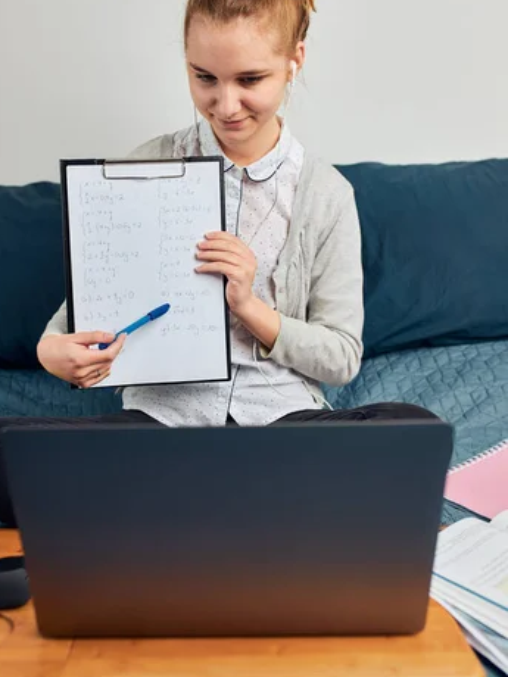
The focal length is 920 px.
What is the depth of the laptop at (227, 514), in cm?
73.8
